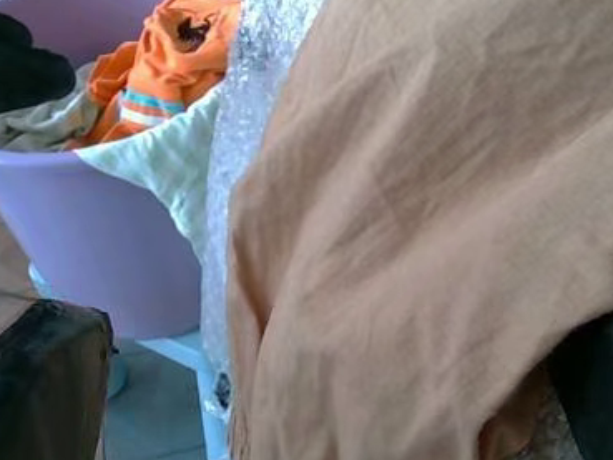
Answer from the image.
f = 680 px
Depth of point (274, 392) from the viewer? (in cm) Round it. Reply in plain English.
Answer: 14 cm or so.
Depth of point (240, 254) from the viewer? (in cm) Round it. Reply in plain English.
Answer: 18 cm or so.
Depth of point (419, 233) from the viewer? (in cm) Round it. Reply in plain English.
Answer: 11 cm or so.
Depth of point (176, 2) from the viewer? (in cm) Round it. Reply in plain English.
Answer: 64 cm or so.
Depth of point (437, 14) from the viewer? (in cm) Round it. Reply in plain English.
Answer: 12 cm or so.
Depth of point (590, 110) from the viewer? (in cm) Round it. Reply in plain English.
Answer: 10 cm or so.
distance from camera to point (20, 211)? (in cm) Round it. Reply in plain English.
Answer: I'd say 57 cm.
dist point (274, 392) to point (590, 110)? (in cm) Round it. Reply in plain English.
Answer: ~8 cm
